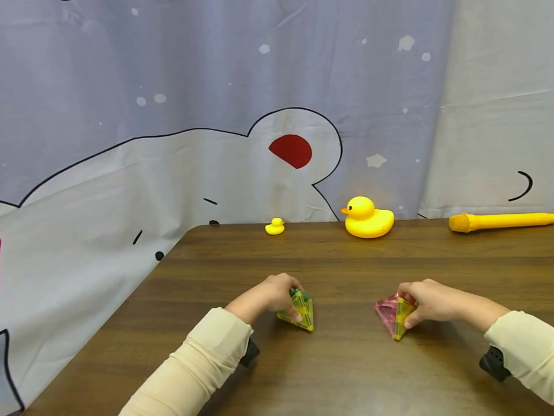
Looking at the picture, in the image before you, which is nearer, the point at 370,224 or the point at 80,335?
the point at 80,335

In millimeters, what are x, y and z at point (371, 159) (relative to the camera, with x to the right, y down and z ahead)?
(230, -131, 668)

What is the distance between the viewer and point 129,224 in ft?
2.35

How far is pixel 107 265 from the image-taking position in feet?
2.13

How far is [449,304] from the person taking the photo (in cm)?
35.8

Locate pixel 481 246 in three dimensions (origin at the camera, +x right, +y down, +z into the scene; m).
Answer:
(0.450, 0.093, 0.584)

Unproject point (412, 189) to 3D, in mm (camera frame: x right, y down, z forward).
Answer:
(344, -51, 691)

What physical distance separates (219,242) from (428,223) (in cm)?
55.2

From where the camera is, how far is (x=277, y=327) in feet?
1.62

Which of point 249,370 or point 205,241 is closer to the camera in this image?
point 249,370

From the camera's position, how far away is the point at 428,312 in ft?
1.25

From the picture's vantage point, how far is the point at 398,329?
429 millimetres

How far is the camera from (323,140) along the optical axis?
66.8 centimetres

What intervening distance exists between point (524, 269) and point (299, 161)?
540 mm

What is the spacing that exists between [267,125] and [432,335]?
57.2 centimetres

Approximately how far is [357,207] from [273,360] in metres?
0.40

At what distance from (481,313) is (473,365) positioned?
108 mm

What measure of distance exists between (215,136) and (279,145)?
0.16 meters

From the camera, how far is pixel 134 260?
70.9 cm

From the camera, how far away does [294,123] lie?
665 millimetres

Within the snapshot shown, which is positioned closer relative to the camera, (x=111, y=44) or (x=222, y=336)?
(x=222, y=336)

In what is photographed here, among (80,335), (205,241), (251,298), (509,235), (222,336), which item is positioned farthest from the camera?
(205,241)

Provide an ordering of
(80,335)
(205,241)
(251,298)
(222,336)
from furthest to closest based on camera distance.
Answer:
(205,241) > (80,335) > (251,298) > (222,336)
